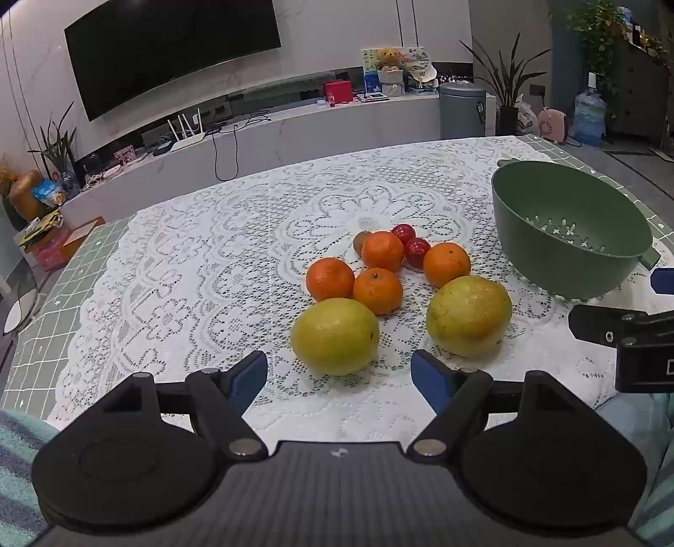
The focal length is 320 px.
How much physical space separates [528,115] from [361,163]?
1825mm

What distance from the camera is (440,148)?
58.0 centimetres

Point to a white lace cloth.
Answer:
(189,260)

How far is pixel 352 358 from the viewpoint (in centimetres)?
21.8

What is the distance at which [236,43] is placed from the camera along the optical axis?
1.224 metres

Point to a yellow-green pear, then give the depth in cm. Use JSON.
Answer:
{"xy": [335, 336], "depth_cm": 21.4}

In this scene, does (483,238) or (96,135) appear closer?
(483,238)

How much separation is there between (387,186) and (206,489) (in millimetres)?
482

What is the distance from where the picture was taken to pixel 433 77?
149.6 centimetres

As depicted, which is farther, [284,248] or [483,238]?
[284,248]

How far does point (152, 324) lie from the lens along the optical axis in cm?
32.4

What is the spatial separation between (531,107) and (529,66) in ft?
1.111

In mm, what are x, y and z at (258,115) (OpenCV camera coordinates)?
(-451, -943, 1567)

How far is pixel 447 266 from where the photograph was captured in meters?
0.279

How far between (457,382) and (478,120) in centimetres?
164.1

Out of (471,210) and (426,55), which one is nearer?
(471,210)

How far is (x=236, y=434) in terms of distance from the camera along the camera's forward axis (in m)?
0.064

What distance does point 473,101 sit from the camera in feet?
4.127

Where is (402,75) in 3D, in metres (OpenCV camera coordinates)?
(0.364, -1.165, 1.481)
